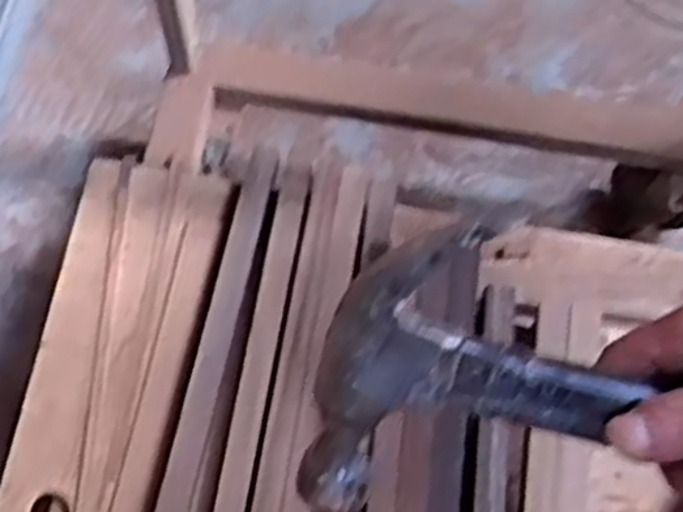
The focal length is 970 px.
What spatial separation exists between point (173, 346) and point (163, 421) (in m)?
0.078

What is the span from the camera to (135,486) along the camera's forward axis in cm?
94.1

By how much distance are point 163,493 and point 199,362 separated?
0.443 feet

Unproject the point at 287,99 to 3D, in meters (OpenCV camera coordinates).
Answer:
(-0.064, -0.186, 1.161)

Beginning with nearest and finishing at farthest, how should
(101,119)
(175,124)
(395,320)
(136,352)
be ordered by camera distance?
(395,320) → (136,352) → (175,124) → (101,119)

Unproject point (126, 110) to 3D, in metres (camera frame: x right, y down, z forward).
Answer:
(-0.304, -0.205, 1.358)

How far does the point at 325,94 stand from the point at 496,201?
0.303 metres

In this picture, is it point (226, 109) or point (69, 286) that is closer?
point (69, 286)

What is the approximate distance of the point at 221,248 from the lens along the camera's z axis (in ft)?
3.399

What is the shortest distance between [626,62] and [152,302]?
0.783 metres

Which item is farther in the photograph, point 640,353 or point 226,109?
point 226,109

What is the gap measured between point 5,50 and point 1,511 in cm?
56.4

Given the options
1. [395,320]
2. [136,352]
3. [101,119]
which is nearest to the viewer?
[395,320]

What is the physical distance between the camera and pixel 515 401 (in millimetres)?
378

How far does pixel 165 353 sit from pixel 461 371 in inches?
26.07

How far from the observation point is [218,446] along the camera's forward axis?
0.950 metres

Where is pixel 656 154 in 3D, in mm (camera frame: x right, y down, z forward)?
(366, -118, 1159)

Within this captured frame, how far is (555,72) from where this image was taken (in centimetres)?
143.7

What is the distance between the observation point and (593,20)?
1439 mm

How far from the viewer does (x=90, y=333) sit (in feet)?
3.305

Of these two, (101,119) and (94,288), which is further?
(101,119)

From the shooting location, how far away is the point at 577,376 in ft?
1.243

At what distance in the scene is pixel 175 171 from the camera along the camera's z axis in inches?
44.47
